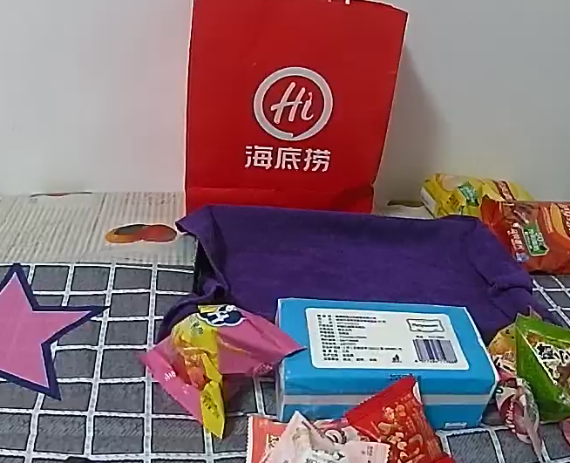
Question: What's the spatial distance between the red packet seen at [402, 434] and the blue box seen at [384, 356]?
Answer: About 5.9 cm

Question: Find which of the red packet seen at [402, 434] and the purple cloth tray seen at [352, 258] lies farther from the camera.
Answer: The purple cloth tray

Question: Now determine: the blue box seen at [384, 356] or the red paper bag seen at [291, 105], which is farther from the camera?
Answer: The red paper bag

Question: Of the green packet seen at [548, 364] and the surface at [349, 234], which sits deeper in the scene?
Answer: The surface at [349, 234]

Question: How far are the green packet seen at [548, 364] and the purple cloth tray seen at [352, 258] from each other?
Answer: About 27.4 cm

